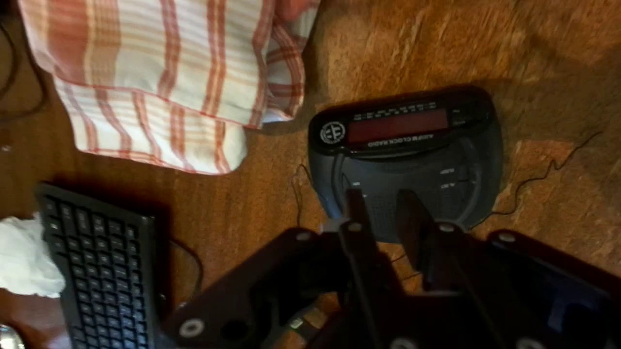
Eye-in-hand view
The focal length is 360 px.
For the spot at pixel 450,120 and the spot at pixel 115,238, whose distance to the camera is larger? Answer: The spot at pixel 115,238
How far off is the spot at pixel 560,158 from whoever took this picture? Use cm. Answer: About 26.7 cm
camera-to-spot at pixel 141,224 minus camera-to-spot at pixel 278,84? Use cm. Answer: About 8.3 cm
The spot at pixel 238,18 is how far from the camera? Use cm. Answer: About 19.4 cm
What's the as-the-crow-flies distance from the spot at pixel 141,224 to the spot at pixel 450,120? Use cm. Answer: About 28.4 cm
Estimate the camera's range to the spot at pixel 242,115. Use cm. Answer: About 21.3 cm
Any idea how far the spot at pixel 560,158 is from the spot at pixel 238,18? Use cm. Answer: About 24.8 cm
